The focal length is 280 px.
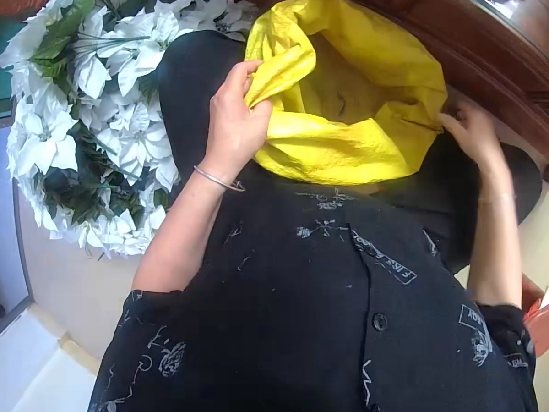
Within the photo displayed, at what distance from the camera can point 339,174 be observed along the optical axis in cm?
41.2

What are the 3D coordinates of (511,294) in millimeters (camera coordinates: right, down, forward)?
(301, 113, 253)

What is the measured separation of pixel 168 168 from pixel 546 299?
1020 mm

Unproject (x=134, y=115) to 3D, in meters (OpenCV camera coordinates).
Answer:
(-0.275, -0.173, 0.473)

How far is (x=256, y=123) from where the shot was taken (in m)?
0.294

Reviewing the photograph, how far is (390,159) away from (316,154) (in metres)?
0.141

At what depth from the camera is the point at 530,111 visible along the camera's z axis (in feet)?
1.177

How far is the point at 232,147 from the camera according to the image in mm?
287

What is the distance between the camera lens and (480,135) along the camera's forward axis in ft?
1.021

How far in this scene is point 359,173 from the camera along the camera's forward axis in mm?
438

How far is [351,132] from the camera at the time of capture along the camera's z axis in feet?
1.181

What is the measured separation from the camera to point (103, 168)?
0.548 m

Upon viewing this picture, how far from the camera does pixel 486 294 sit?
278 millimetres

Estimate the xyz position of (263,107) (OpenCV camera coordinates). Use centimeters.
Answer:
(-1.5, -11.3, 30.9)

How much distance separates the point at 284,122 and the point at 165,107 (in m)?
0.187
